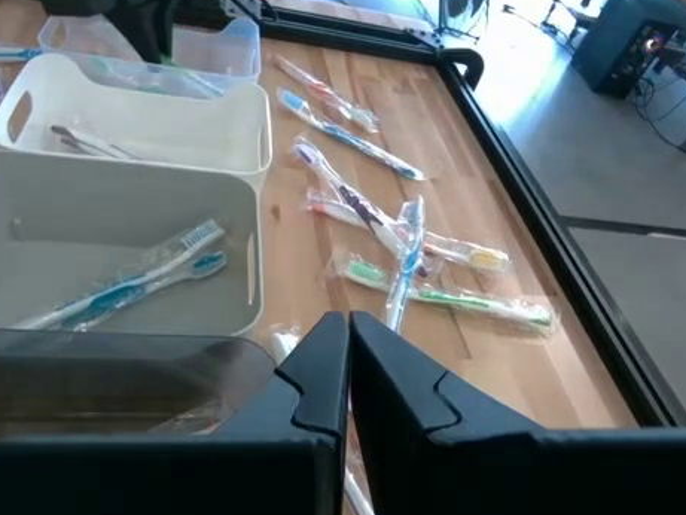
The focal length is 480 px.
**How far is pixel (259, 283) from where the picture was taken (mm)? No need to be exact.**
287 millimeters

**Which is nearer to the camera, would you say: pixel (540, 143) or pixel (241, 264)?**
pixel (241, 264)

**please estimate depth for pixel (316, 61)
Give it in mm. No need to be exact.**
676 millimeters

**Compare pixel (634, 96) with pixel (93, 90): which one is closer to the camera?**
pixel (93, 90)

